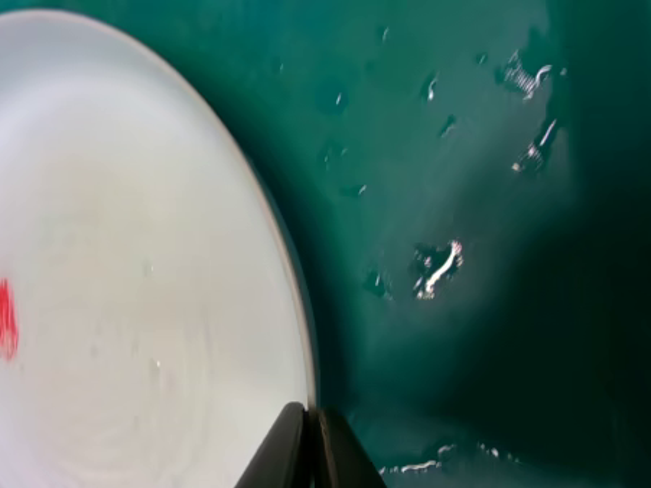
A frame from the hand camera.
(1) what sideways move puts the gripper in line with the plate at [85, 329]?
Solution: 2.8 in left, more or less.
(2) Along the approach direction, how far is the plate at [85, 329] past the fingertips?
Solution: The plate at [85, 329]: 2.1 in.
